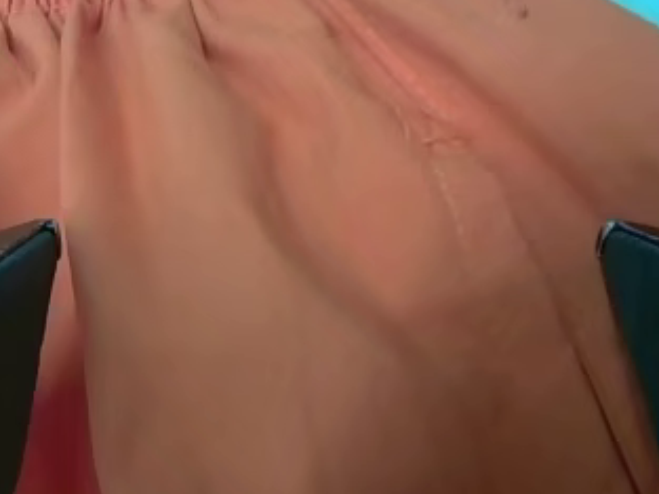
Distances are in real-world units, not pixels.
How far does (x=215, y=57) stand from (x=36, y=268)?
4.4 centimetres

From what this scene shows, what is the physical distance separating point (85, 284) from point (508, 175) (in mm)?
54

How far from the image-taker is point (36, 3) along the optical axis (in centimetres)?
13.0

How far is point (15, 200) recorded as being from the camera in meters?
0.112

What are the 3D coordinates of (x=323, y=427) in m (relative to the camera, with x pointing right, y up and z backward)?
(-0.001, -0.019, -0.090)

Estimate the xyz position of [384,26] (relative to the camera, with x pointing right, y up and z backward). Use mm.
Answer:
(7, 30, -114)

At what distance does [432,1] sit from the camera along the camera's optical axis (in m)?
0.112

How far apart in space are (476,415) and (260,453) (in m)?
0.024

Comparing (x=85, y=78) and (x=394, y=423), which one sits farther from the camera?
(x=85, y=78)

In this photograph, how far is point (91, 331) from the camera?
0.098m

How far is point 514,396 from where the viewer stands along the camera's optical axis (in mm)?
94

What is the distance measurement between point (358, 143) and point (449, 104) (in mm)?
13

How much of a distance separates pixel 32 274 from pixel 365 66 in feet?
0.171

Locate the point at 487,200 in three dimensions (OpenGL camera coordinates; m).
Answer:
(0.019, 0.006, -0.102)

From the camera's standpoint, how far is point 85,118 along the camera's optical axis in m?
0.112

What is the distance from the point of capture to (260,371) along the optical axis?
0.093 meters

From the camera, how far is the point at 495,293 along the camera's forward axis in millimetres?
98

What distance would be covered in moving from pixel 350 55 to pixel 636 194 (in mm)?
41

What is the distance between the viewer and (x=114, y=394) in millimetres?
94
